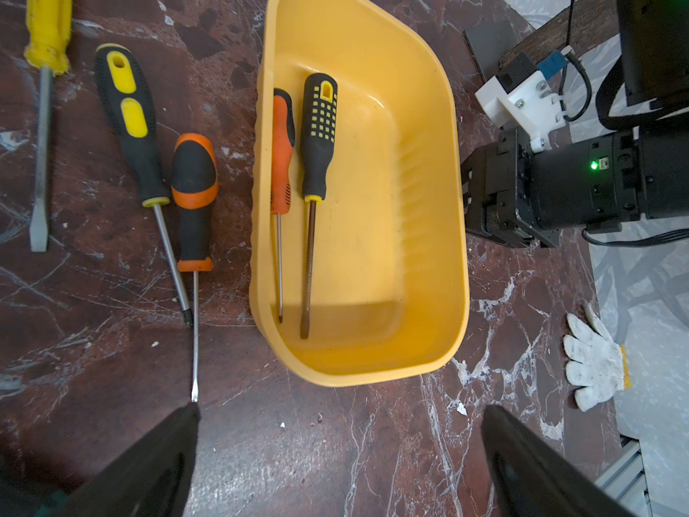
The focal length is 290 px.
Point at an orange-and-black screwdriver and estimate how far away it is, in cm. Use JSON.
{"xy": [283, 106], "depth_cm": 20.5}
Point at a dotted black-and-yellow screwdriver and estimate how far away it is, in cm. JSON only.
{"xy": [318, 130], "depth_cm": 21.6}
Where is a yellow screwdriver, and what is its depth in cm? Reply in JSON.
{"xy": [45, 18], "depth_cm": 15.1}
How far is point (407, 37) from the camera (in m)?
0.234
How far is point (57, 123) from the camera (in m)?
0.161
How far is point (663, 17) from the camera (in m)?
0.149
